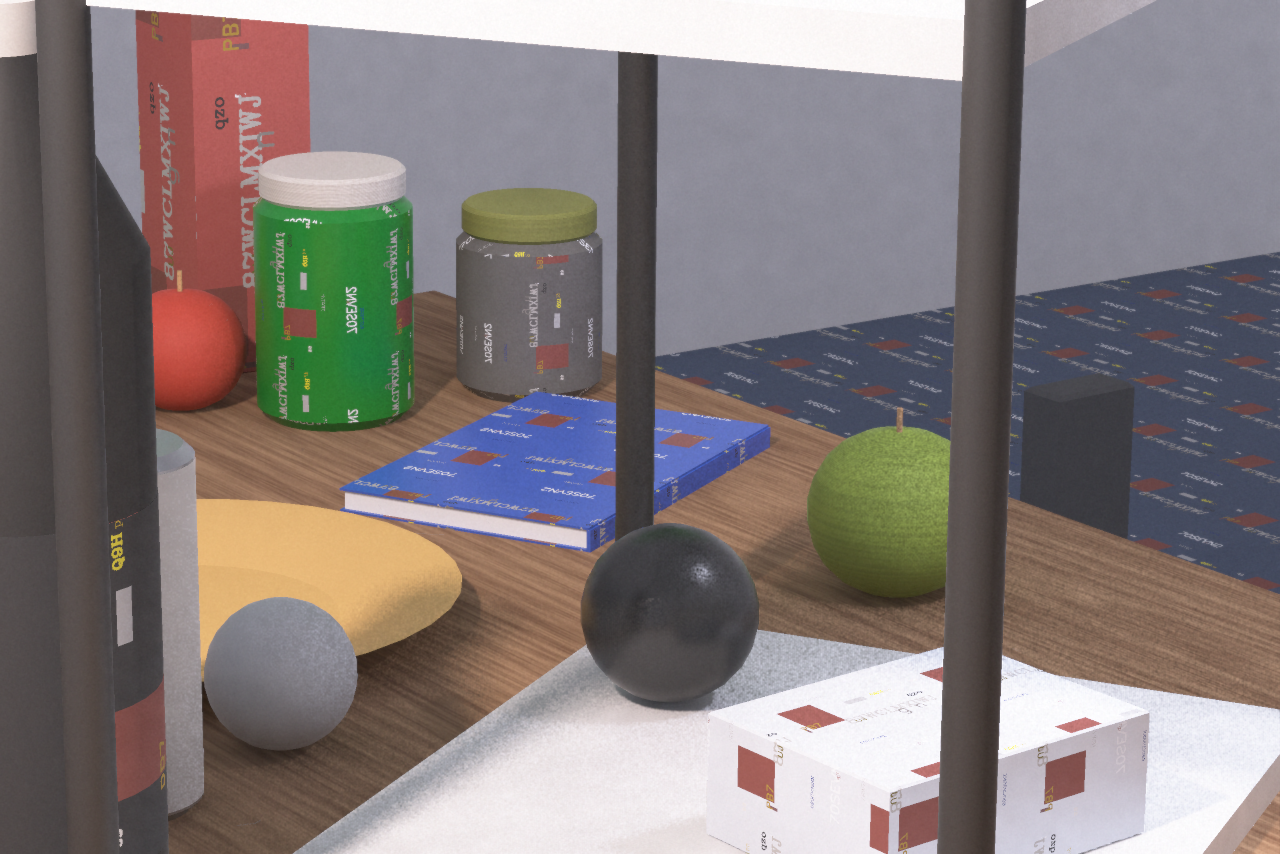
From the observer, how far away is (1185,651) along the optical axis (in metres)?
1.454

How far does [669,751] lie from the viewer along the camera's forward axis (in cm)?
130.0

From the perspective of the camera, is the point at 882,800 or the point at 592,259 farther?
the point at 592,259

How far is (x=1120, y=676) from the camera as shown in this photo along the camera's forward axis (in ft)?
4.675

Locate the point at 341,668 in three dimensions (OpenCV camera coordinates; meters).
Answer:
(-0.109, 0.089, 1.322)

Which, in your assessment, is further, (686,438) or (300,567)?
(686,438)

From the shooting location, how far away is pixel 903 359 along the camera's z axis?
5.155 m

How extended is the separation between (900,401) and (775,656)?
139.99 inches

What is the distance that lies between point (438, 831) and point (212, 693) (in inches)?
5.40

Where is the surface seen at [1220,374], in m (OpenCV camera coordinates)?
(0.819, -0.074, 5.089)

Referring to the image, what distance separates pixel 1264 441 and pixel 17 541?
381.9 centimetres

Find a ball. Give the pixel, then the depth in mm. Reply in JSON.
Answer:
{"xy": [669, 612], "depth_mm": 1311}

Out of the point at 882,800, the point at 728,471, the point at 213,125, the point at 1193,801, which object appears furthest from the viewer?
the point at 213,125

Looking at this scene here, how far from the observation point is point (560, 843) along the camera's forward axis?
1.216 metres

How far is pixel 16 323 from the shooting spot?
3.486 feet

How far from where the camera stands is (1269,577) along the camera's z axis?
165.88 inches

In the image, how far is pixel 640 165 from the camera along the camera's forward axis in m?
1.392

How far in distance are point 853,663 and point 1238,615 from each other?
198 mm
